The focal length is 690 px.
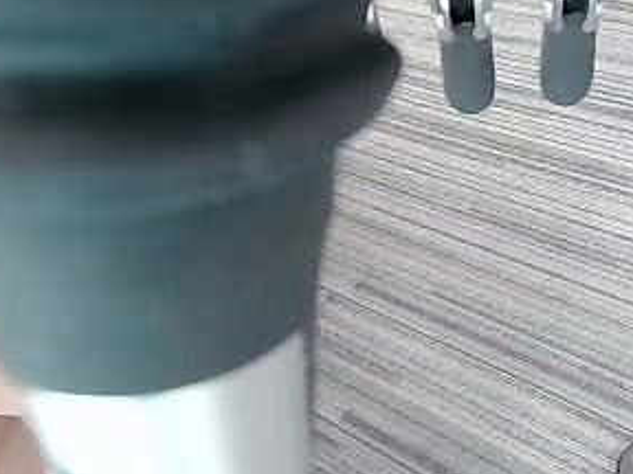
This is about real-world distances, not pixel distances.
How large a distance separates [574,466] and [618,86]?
379 mm

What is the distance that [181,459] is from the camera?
0.078 meters

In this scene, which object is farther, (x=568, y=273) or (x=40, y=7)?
(x=568, y=273)

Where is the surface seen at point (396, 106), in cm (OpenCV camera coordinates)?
(9.6, -15.4, 82.2)

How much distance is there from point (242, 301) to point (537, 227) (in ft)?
2.125

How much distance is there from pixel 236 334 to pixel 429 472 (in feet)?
2.103

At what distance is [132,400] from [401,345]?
664mm

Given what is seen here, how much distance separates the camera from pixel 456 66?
172 mm

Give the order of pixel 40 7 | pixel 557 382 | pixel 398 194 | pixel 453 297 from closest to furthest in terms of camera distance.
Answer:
1. pixel 40 7
2. pixel 557 382
3. pixel 453 297
4. pixel 398 194

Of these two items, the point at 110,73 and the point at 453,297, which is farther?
the point at 453,297

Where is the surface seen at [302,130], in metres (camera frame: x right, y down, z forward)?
(-0.001, -0.010, 0.065)

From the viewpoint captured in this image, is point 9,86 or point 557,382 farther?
point 557,382

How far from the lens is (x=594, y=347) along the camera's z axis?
0.612 meters

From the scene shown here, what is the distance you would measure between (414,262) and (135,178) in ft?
2.280

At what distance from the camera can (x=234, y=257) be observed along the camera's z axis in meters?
0.069

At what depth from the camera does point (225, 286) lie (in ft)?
0.231

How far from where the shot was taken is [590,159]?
67.0 centimetres

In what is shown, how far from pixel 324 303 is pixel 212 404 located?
2.357 ft

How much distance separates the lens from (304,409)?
0.088 m

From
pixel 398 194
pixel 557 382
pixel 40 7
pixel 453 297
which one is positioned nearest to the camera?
pixel 40 7

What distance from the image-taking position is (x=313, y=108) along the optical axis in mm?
65

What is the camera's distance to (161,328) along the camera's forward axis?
0.071 meters

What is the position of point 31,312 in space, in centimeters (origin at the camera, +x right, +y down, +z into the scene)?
(-2.6, 0.7, 7.0)
